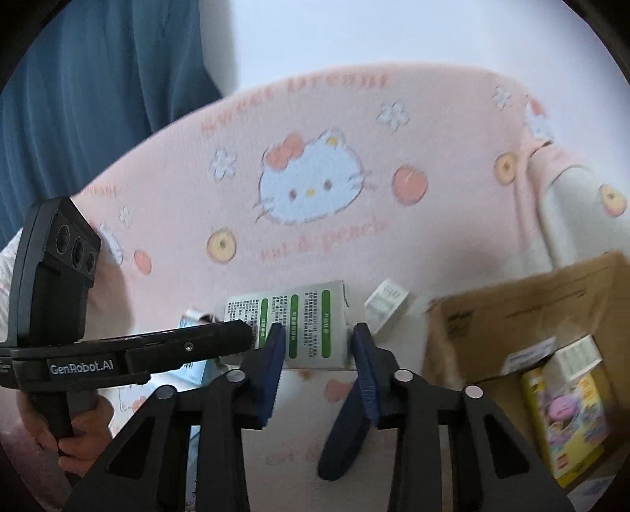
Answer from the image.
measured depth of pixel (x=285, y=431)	10 inches
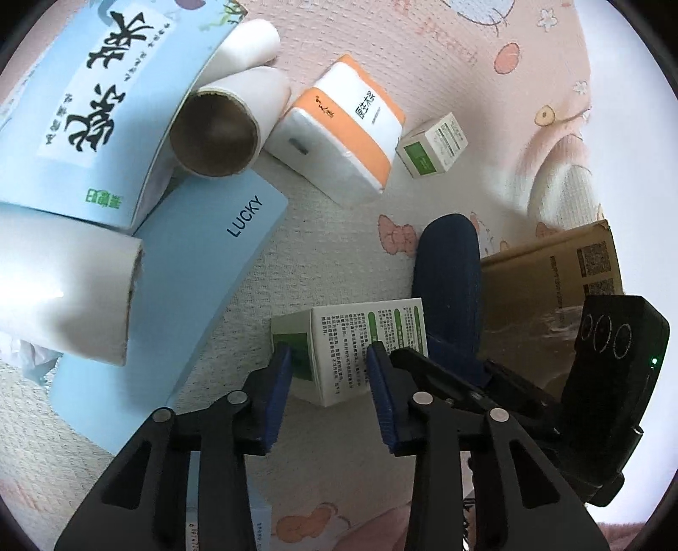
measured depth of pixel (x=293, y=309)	6 inches
